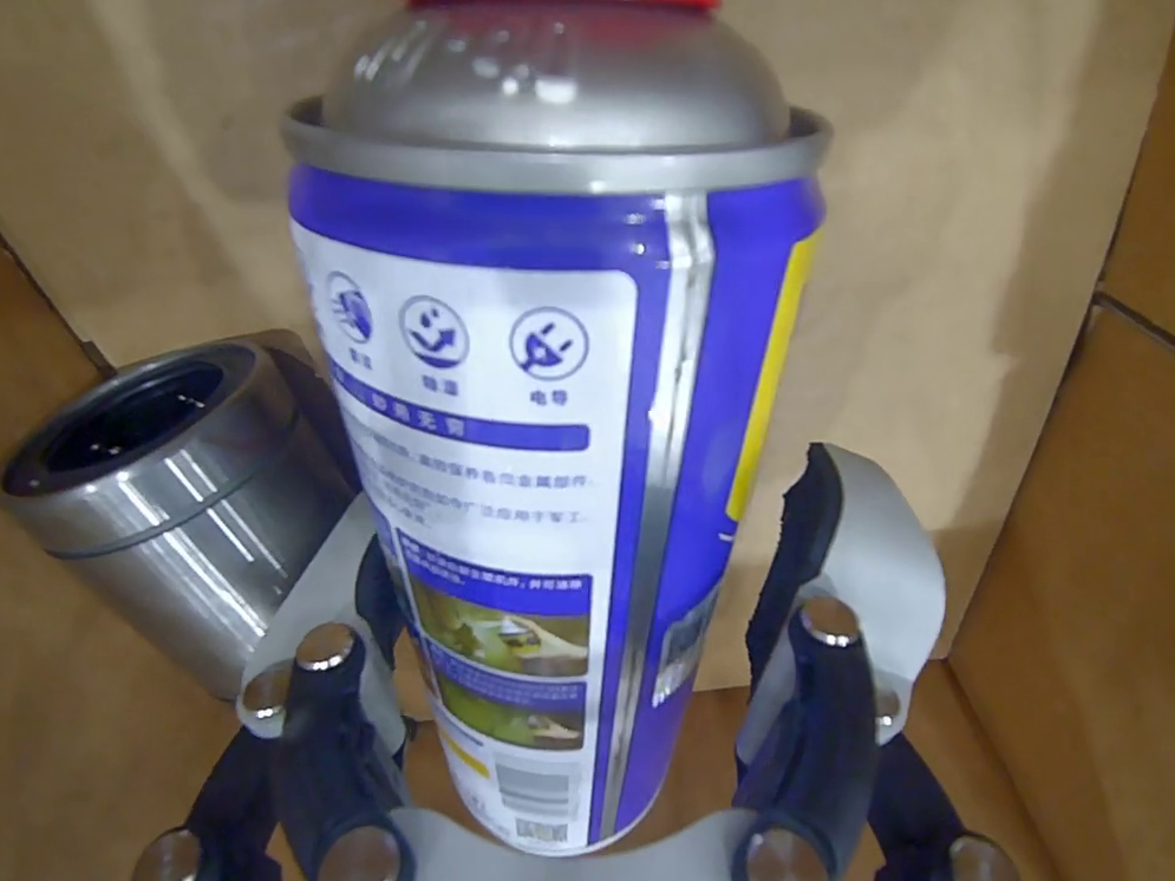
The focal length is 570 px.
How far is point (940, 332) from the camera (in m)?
0.12
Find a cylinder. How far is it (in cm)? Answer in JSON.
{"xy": [184, 485], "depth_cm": 8.6}
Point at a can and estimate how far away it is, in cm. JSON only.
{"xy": [556, 217], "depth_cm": 4.5}
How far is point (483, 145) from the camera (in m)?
0.04
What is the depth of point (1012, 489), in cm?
15.4
